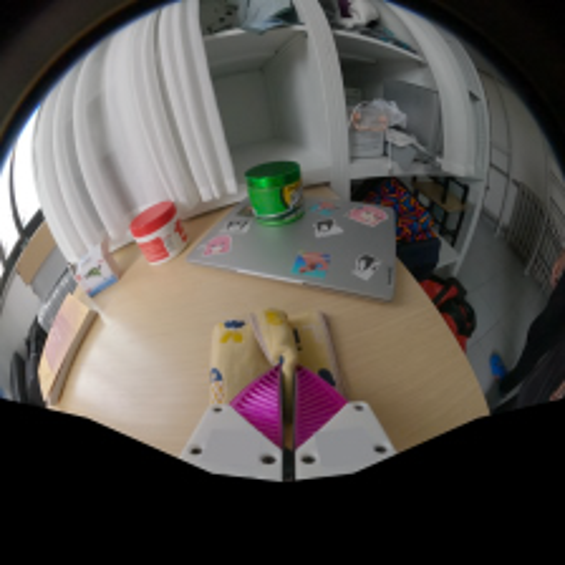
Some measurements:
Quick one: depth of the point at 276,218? 34.3cm
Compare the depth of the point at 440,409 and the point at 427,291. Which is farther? the point at 427,291
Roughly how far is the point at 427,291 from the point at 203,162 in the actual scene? 107.8cm
